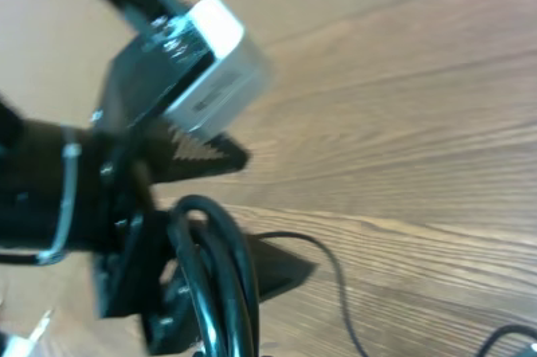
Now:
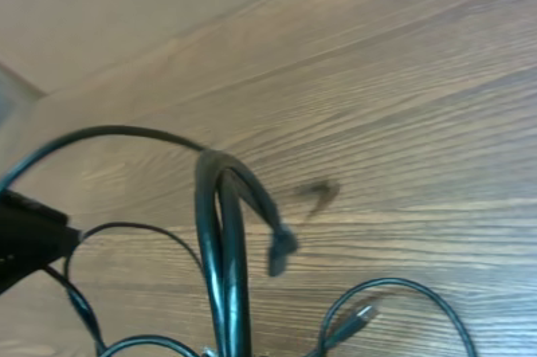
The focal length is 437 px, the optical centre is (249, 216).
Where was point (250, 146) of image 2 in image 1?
[416, 143]
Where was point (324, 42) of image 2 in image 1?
[525, 38]
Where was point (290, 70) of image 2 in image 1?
[477, 66]
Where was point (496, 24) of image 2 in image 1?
out of view
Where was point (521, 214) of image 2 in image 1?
out of view
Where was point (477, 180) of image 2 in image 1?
out of view
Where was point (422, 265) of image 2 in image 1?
out of view
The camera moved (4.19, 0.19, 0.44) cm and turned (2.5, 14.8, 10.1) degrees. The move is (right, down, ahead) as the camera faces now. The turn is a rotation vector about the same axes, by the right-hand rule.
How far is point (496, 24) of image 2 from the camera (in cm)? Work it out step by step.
Same point in image 1: out of view, so can't triangulate
Depth by eye ~ 39.6 cm
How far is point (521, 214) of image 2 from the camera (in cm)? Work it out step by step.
Same point in image 1: out of view, so can't triangulate
Depth by eye ~ 31.6 cm
